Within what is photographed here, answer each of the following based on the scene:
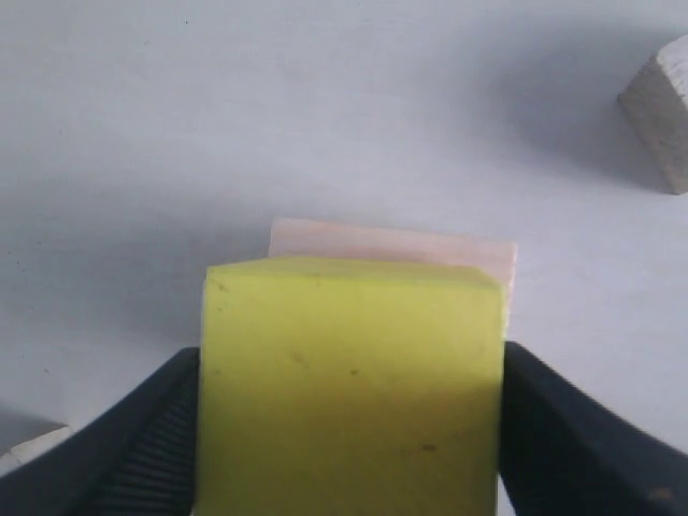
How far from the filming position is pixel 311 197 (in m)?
0.264

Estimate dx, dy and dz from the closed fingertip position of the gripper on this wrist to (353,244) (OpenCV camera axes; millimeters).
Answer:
(2, -31, 56)

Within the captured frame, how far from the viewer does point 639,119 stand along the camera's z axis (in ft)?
0.724

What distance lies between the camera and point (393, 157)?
0.255m

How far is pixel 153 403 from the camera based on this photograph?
8.7 centimetres

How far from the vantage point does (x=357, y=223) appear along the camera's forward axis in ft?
0.845

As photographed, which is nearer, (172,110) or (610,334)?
(610,334)

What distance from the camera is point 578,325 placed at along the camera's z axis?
0.232 metres

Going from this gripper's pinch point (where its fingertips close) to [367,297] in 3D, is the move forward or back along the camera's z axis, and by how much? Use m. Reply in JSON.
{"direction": "back", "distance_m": 0.023}

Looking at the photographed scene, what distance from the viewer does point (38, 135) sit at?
0.305 m

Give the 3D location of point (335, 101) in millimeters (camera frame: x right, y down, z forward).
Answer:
(-3, -67, 263)

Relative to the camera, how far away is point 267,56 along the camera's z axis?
0.274 m

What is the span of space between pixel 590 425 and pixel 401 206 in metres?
0.181

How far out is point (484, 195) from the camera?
0.801ft

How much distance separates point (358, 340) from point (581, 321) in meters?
0.170

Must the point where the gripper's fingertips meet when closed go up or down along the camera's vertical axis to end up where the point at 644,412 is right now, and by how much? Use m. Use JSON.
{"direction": "down", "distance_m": 0.040}

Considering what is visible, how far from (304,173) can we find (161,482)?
0.195 metres

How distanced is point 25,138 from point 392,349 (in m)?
0.296

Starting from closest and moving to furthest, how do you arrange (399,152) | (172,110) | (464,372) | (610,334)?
(464,372) → (610,334) → (399,152) → (172,110)

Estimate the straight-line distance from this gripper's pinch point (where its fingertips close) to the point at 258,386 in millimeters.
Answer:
29

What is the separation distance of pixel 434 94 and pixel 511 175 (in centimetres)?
5.3

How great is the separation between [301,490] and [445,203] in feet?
0.645

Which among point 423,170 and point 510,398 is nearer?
point 510,398

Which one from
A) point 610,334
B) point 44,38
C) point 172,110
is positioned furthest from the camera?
point 44,38

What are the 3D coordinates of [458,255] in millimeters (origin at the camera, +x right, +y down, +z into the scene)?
(37, 6, 166)

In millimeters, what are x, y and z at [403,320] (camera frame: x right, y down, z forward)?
(11, 15, 96)
